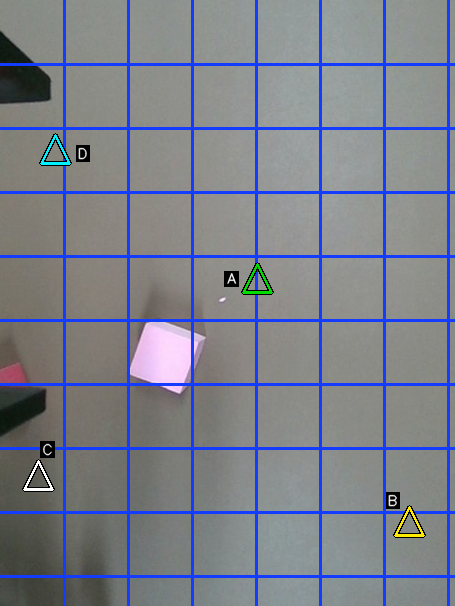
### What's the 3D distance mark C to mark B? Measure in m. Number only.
0.449

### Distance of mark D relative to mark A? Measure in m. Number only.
0.300

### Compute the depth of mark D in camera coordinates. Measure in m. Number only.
0.585

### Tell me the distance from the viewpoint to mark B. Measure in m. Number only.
0.571

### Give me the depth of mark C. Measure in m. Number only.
0.610

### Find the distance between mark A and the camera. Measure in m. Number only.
0.572

